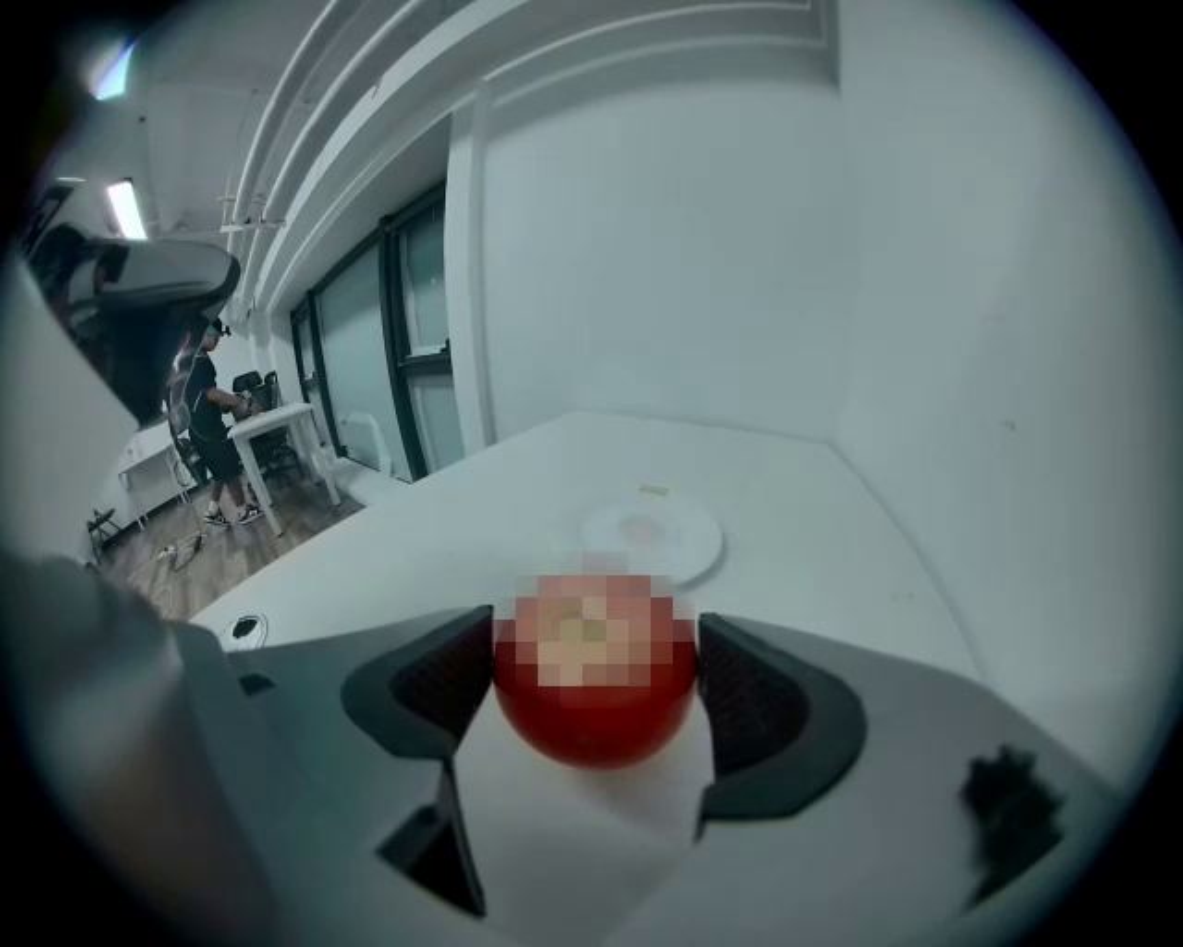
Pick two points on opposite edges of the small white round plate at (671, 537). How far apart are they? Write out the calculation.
True span ≈ 12.2 cm
Opposite edges: (588, 514), (719, 549)
Span in the image = √((719 - 588)² + (549 - 514)²) = 136 px
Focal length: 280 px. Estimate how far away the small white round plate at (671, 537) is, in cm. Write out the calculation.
Depth = focal length · true span / span in the image = 280 · 12.2 / 136 = 25.1 cm
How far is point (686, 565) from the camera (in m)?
0.205
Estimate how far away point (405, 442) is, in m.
1.507
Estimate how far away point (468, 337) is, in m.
0.720
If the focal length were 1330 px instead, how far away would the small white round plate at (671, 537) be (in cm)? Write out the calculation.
Depth = focal length · true span / span in the image = 1330 · 12.2 / 136 = 119.3 cm
